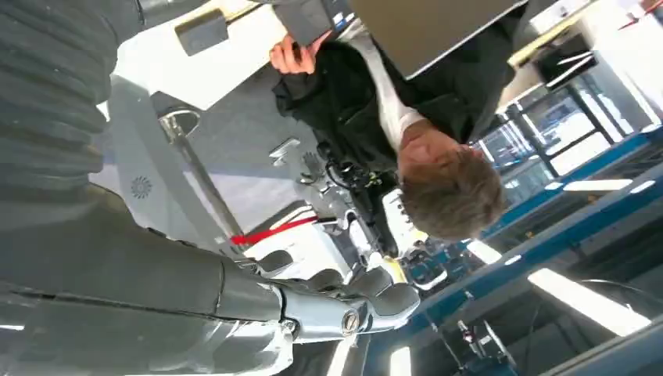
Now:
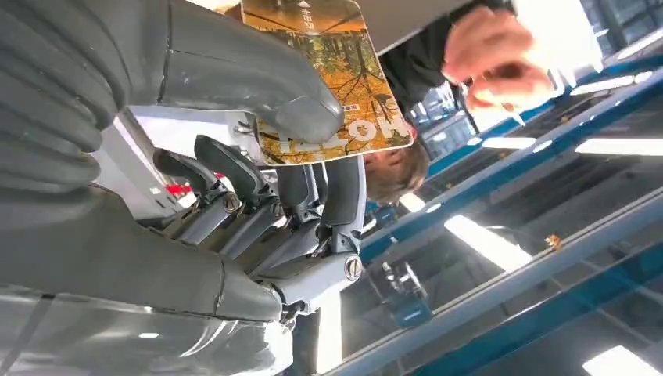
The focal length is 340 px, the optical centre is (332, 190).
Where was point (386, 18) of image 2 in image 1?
[442, 19]
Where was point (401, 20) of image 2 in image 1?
[460, 19]
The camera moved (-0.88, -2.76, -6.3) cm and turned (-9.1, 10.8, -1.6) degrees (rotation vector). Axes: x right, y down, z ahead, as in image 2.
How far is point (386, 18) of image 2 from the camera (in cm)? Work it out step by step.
Match in image 1: (442, 19)
Lens distortion: small
Corrected for the turn = (442, 19) rotated by (9.1, -10.8, 1.6) degrees = (387, -43)
Disparity in y = -43 - 18 = -61 px
Pixels from centre = -43 - 190 = -233 px
Depth = (focal length × move down - pixels from centre × move ahead) / disparity = (340 × (-2.76) - (-233) × (-6.3)) / (-61) = (-938.4 - 1467.9) / (-61) = -2406.3 / (-61) = 39.4 cm
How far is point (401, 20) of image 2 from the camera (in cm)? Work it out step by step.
Match in image 1: (460, 19)
Lens distortion: small
Corrected for the turn = (460, 19) rotated by (9.1, -10.8, 1.6) degrees = (405, -40)
Disparity in y = -40 - 20 = -60 px
Pixels from centre = -40 - 190 = -230 px
Depth = (focal length × move down - pixels from centre × move ahead) / disparity = (340 × (-2.76) - (-230) × (-6.3)) / (-60) = (-938.4 - 1449) / (-60) = -2387.4 / (-60) = 39.8 cm
